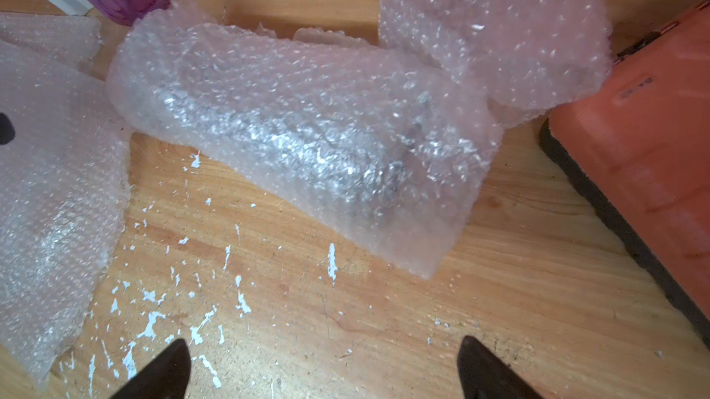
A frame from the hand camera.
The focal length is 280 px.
Give the horizontal direction the orange plastic case at [646, 166] has to move in to be centred in the image. Answer in JSON.
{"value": "left"}
Does the gripper overshoot the orange plastic case at [646, 166] with its fingertips when it advances 6 cm in its pointing direction? Answer in JSON.
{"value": false}
